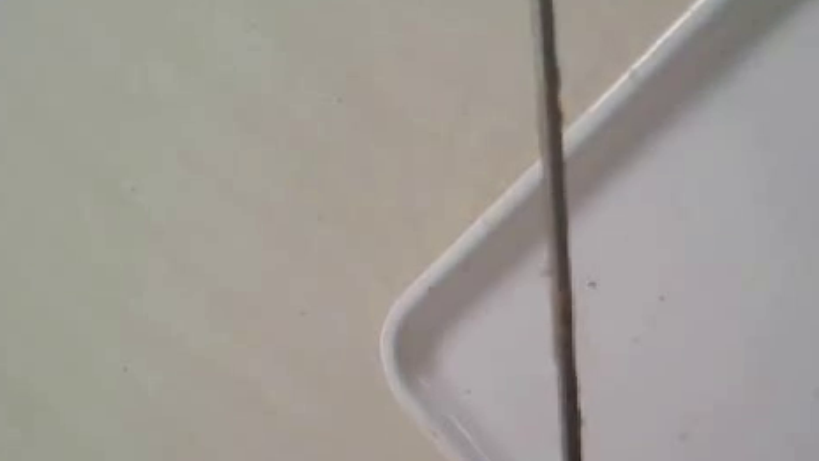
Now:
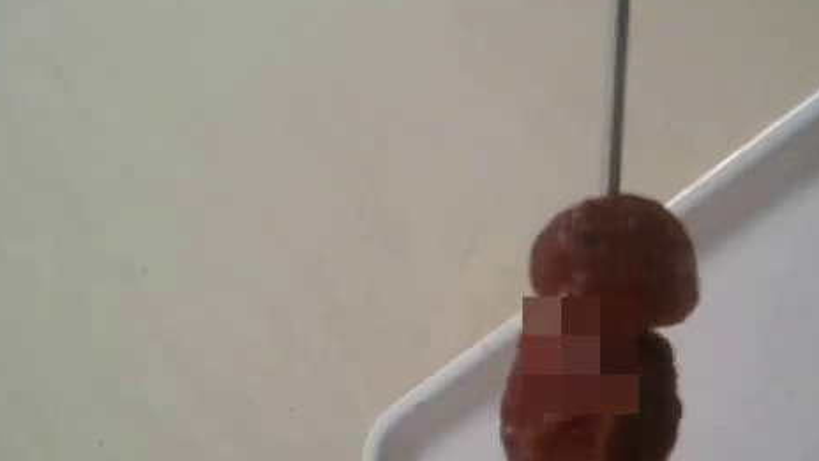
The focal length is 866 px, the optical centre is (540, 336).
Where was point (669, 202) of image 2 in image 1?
[662, 37]
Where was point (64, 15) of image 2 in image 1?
out of view
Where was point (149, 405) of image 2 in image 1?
[164, 322]
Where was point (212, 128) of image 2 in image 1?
[174, 22]
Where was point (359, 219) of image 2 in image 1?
[339, 102]
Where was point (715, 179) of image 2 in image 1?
[710, 3]
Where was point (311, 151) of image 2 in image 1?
[278, 33]
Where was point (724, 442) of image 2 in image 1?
[745, 292]
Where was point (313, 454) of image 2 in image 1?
[331, 354]
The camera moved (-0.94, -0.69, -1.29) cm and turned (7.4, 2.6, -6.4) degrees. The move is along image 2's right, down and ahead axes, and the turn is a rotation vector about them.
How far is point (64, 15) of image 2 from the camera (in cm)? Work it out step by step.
Same point in image 1: out of view, so can't triangulate
Depth ≈ 36.3 cm
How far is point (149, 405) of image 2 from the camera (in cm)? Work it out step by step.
Same point in image 1: (164, 322)
Lens distortion: small
Corrected for the turn = (164, 322) rotated by (-7.4, -2.6, 6.4) degrees = (113, 390)
Disparity in x = 113 − 149 = -36 px
Pixels from centre = 113 − 540 = -427 px
Depth = (focal length × move right − pixels from centre × move ahead) / disparity = (866 × (-0.94) − (-427) × (-1.29)) / (-36) = (-814.04 − 550.83) / (-36) = -1364.87 / (-36) = 37.9 cm
